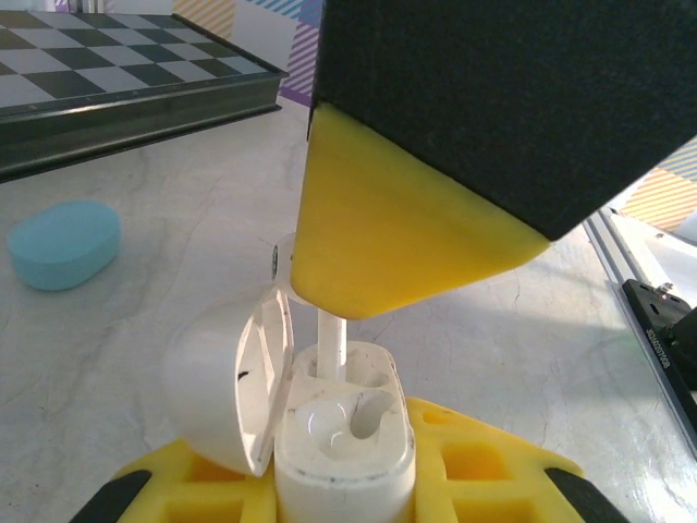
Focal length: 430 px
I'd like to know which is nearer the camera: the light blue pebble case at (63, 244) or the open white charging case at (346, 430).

When the light blue pebble case at (63, 244) and the open white charging case at (346, 430) are compared by distance to the camera, the closer is the open white charging case.

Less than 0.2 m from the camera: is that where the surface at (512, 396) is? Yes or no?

no

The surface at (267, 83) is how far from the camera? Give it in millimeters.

In camera coordinates, the surface at (267, 83) has a depth of 469 mm.

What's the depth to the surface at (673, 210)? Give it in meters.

From the viewpoint of this photo, the surface at (673, 210) is 0.610 m away.

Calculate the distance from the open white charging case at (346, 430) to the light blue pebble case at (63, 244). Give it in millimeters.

The light blue pebble case at (63, 244) lies at a distance from the open white charging case at (346, 430) of about 219 mm.

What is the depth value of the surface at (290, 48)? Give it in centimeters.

The surface at (290, 48) has a depth from the camera of 59.3 cm.

